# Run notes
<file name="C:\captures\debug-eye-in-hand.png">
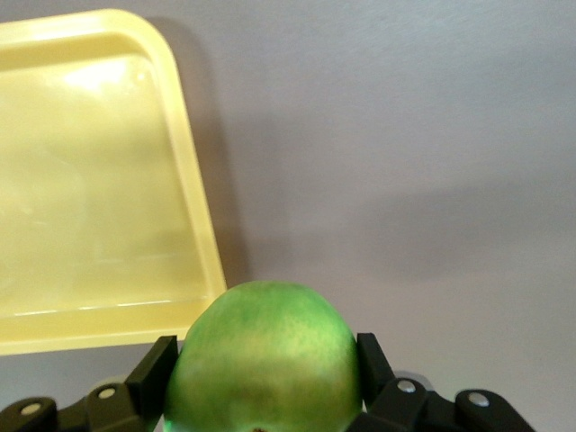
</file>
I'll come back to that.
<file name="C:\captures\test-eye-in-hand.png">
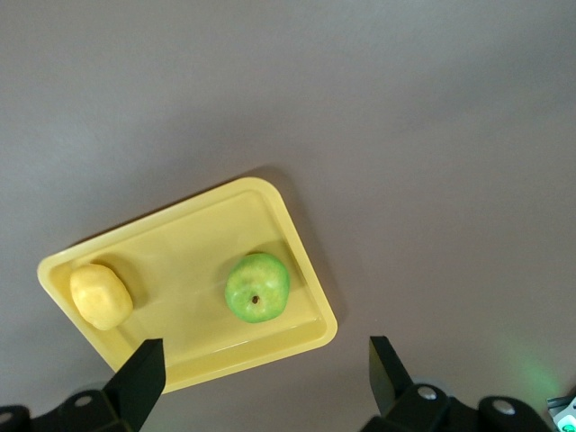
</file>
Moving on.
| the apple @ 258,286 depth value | 396 mm. |
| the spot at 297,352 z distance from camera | 491 mm. |
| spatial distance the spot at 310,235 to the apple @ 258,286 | 97 mm. |
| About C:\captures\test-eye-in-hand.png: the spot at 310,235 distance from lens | 445 mm. |
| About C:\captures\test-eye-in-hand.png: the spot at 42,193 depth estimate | 422 mm. |
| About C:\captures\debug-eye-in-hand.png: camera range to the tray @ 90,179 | 284 mm. |
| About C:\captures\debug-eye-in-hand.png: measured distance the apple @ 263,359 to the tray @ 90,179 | 242 mm. |
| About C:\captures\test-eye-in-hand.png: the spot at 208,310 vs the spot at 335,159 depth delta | 87 mm. |
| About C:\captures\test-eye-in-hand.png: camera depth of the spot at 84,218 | 436 mm. |
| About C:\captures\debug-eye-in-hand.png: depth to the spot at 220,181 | 287 mm. |
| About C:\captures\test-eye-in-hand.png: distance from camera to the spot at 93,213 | 433 mm. |
